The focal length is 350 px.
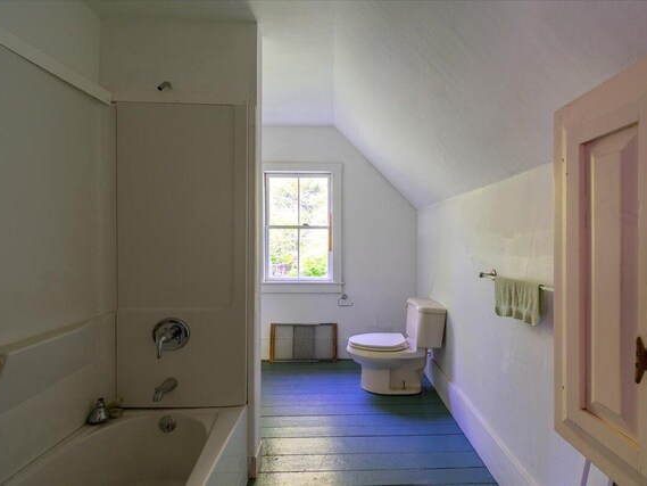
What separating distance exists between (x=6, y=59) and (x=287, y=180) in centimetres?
245

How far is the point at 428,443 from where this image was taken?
6.71 ft

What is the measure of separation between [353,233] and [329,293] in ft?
2.05

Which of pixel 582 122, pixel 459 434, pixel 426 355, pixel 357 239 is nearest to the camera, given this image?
pixel 582 122

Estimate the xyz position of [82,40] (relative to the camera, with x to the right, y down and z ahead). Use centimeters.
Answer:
(-109, -92, 164)

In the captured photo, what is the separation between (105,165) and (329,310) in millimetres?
2299

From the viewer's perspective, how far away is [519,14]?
3.13 feet

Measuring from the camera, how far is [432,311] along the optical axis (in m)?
2.57

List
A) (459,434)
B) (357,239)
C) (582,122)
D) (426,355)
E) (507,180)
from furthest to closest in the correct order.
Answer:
(357,239) → (426,355) → (459,434) → (507,180) → (582,122)

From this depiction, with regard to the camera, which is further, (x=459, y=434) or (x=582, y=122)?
(x=459, y=434)

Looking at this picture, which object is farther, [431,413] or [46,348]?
[431,413]

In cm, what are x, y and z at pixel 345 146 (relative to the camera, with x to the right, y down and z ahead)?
(22, -94, 345)

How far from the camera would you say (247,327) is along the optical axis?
175 centimetres

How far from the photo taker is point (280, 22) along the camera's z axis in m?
1.79

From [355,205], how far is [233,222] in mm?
1882

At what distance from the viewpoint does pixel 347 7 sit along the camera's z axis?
157cm

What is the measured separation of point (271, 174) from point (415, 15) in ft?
7.90

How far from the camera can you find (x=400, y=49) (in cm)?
150

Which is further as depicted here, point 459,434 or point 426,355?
point 426,355

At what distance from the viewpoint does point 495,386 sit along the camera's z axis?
1773 millimetres

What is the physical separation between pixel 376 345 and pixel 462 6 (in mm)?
2131

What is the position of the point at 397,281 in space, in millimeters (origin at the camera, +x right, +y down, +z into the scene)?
(725, 377, 3424)

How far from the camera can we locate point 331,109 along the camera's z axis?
2978mm
